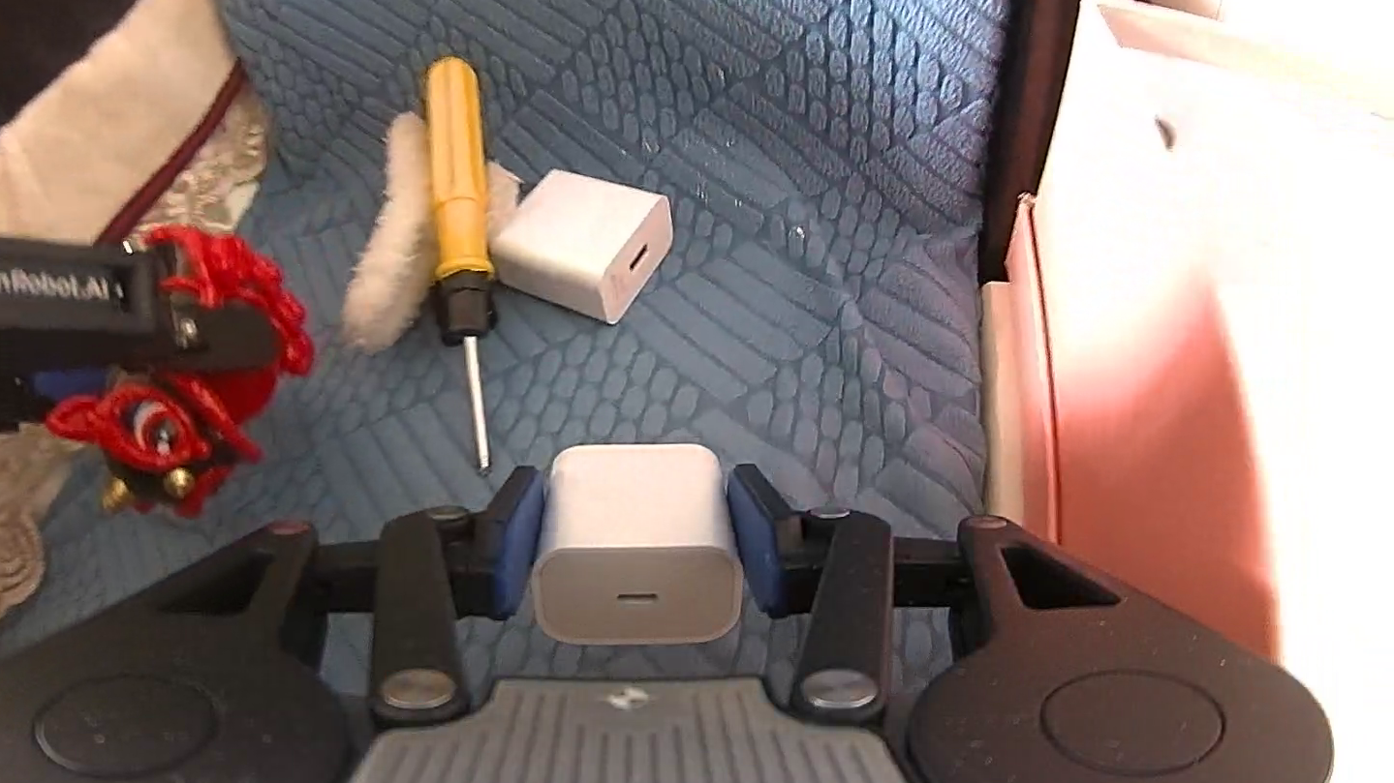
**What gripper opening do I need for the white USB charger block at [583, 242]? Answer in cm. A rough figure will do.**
Around 6 centimetres.

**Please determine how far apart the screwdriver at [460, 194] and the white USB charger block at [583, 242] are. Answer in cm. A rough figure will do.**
Around 5 centimetres.

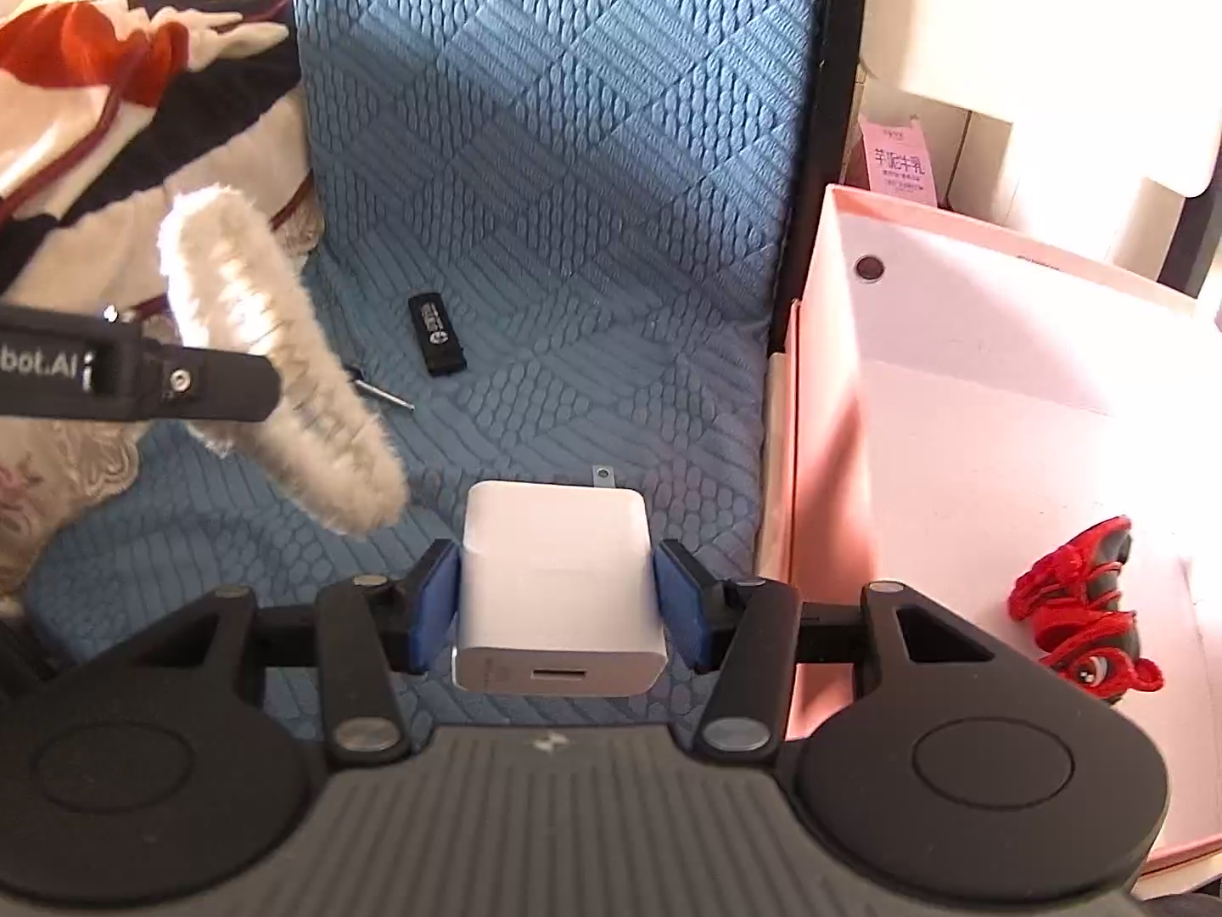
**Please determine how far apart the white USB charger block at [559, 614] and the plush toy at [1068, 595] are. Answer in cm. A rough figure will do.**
Around 25 centimetres.

